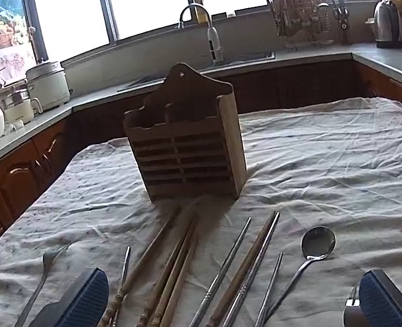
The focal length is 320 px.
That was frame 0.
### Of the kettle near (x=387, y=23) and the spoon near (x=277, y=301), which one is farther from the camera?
The kettle

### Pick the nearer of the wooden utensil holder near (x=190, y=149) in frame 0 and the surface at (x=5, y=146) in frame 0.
The wooden utensil holder near (x=190, y=149) in frame 0

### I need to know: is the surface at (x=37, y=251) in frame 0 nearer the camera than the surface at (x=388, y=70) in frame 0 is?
Yes

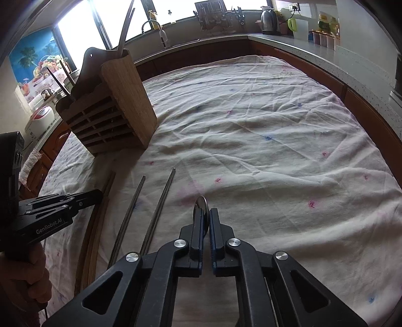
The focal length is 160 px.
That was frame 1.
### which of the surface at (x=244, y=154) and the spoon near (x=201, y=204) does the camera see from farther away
The surface at (x=244, y=154)

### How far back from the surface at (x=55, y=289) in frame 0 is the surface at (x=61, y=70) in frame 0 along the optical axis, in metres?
1.550 meters

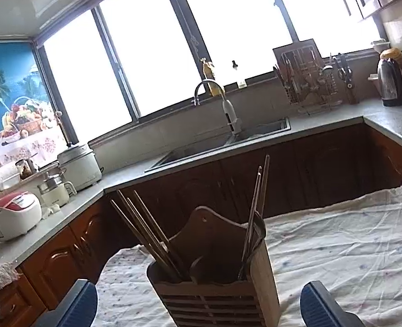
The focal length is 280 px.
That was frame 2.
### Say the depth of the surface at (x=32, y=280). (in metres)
0.975 meters

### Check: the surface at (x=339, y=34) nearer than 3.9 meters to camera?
Yes

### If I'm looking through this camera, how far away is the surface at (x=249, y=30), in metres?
1.832 meters

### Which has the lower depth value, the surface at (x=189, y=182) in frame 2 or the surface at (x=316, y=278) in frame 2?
The surface at (x=316, y=278) in frame 2

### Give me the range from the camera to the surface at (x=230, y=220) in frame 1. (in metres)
0.127 meters

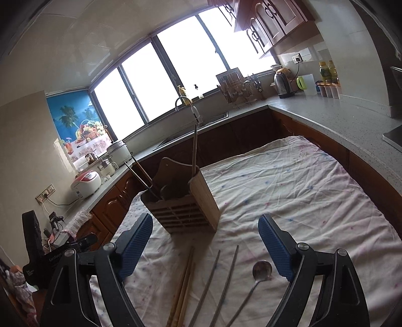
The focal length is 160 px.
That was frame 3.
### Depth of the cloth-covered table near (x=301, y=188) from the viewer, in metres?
0.315 meters

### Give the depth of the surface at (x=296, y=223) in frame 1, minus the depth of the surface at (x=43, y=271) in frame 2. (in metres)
-0.933 meters

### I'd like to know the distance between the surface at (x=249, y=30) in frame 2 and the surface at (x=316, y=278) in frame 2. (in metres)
1.824 meters

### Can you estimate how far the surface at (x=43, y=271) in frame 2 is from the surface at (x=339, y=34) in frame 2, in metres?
2.218 meters

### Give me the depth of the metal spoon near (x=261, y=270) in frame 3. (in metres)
0.203 meters

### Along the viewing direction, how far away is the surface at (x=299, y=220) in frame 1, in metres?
0.108 meters

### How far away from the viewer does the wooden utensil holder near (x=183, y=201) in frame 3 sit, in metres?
0.311 meters

